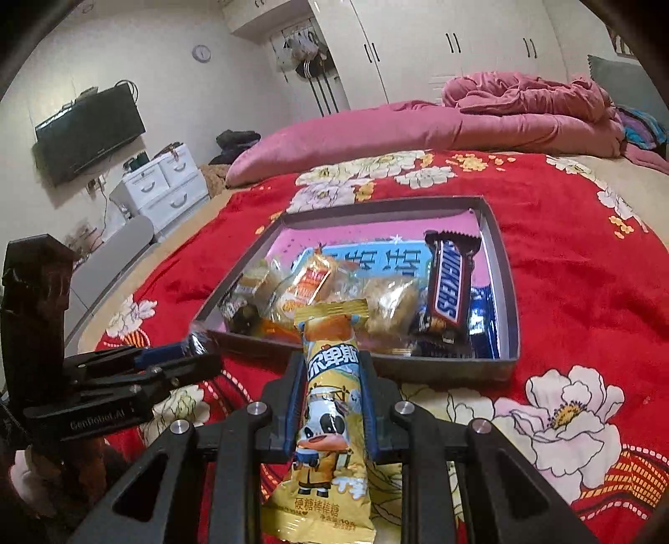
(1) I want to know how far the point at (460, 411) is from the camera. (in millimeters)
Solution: 141 millimeters
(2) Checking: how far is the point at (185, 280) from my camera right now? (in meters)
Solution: 0.397 meters
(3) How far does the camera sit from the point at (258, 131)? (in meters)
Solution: 2.343 meters
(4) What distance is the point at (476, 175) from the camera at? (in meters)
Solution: 0.340 meters
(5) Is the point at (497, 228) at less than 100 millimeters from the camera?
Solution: No
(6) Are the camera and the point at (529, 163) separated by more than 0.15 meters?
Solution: Yes
